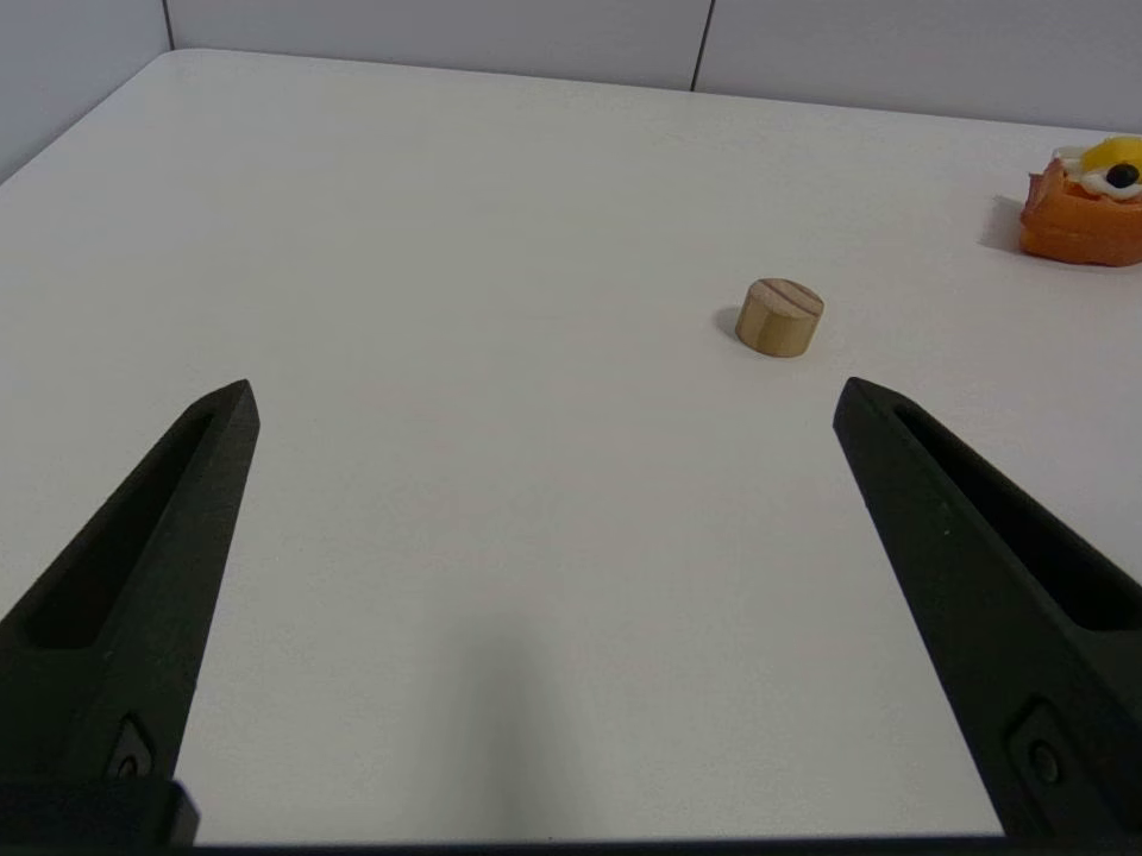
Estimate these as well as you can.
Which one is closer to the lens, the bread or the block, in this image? The block
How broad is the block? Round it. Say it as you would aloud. Three centimetres
